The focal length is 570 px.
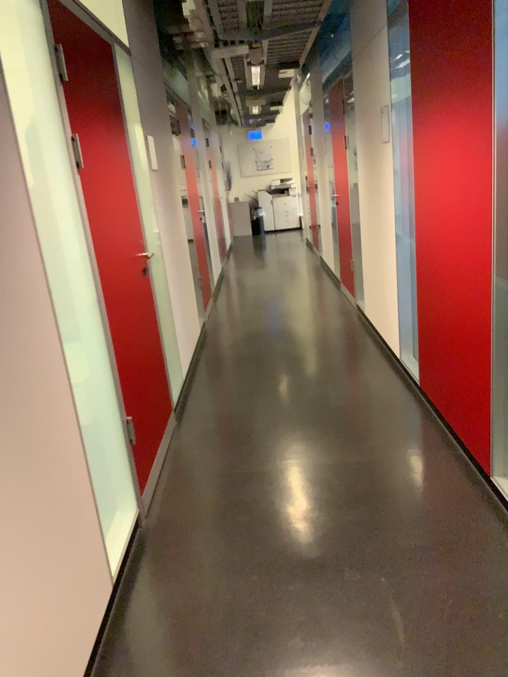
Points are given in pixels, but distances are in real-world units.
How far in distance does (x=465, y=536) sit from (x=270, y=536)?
76cm

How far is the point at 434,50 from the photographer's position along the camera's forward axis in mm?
2477

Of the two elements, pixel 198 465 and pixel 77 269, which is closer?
pixel 77 269

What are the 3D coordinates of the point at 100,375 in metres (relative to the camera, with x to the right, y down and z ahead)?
(-0.59, 0.17, 2.18)

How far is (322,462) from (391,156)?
6.51 feet

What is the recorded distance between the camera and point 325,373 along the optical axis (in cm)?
400

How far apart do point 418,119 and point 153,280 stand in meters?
1.63

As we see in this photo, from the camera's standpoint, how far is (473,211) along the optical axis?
2232 millimetres

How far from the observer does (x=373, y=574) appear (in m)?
2.02

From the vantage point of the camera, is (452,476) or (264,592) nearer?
(264,592)

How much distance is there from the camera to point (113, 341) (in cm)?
246

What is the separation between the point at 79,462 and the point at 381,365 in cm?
268

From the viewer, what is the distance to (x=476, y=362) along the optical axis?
241 cm

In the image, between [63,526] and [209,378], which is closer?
[63,526]

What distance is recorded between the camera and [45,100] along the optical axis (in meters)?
1.98

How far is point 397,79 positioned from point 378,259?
126 cm

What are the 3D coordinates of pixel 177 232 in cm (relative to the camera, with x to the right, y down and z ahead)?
(-59, -77, 445)

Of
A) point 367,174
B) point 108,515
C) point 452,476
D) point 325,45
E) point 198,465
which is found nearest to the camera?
point 108,515

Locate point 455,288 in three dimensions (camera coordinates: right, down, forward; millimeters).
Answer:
(904, -191, 2527)

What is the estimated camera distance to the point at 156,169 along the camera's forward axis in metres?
3.90

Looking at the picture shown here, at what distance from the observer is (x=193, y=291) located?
4910 millimetres

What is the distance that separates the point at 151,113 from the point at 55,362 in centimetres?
244

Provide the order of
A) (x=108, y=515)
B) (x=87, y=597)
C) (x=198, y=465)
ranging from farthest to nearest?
(x=198, y=465) → (x=108, y=515) → (x=87, y=597)
